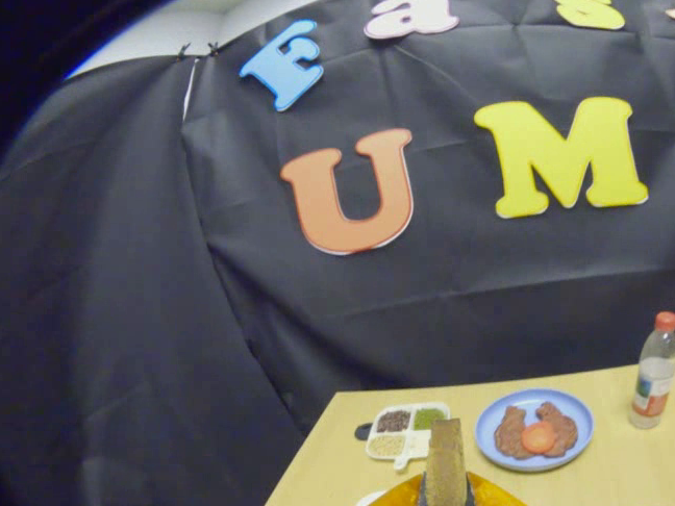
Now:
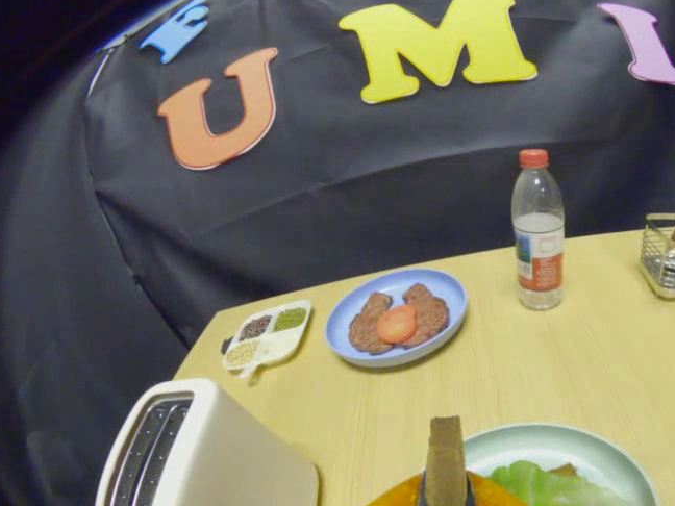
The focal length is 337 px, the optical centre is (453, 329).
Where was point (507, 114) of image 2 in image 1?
[620, 239]
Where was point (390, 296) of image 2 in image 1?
[524, 410]
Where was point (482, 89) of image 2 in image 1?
[601, 211]
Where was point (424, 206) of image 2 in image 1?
[544, 321]
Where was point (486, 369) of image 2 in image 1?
[609, 475]
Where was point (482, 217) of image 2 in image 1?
[593, 337]
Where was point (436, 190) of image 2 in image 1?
[557, 307]
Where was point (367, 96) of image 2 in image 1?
[501, 209]
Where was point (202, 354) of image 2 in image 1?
[332, 434]
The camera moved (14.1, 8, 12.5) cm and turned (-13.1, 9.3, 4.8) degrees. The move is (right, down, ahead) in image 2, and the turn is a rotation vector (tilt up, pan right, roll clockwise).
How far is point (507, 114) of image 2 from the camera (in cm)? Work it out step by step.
Same point in image 1: (620, 239)
Lens distortion: too large to triangulate
Depth: about 52.9 cm
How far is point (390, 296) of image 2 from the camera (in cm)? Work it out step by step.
Same point in image 1: (524, 410)
Lens distortion: too large to triangulate
Depth: about 51.4 cm
